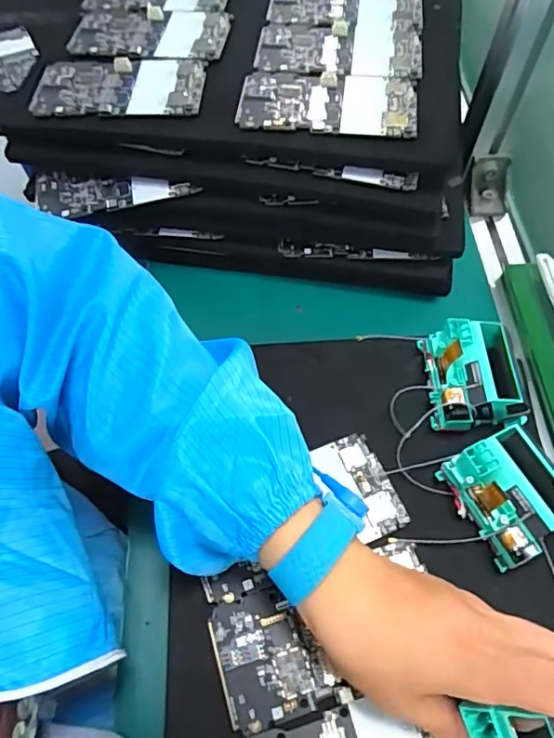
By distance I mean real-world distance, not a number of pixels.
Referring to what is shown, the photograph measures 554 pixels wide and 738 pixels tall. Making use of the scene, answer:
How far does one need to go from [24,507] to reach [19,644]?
0.216 ft

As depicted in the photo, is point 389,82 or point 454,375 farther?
point 389,82

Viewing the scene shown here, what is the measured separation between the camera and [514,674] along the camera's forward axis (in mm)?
224

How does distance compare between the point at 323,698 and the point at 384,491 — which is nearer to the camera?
the point at 323,698

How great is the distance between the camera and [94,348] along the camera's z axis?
0.283m

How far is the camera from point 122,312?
29.3cm

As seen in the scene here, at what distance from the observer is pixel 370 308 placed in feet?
1.493

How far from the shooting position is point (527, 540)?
0.300m

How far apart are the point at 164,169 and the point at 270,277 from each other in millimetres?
122

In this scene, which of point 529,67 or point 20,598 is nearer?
point 20,598

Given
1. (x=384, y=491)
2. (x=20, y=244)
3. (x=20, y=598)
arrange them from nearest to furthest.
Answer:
1. (x=20, y=598)
2. (x=20, y=244)
3. (x=384, y=491)

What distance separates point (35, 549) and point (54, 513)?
26mm

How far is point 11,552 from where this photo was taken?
0.796 feet

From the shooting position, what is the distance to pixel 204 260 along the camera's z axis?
466mm

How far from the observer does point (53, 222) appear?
0.295 meters

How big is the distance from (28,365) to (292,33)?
1.130 ft

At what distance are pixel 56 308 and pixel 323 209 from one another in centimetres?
21.7

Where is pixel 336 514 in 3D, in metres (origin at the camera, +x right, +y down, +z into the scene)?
(0.031, 0.075, 0.273)

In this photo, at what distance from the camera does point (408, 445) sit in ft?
1.200

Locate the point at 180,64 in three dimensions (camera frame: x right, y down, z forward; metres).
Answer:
(-0.075, -0.238, 0.416)

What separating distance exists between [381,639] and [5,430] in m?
0.204

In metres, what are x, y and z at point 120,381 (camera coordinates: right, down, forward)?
(-0.084, 0.007, 0.286)

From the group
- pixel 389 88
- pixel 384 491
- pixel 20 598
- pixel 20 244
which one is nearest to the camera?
pixel 20 598
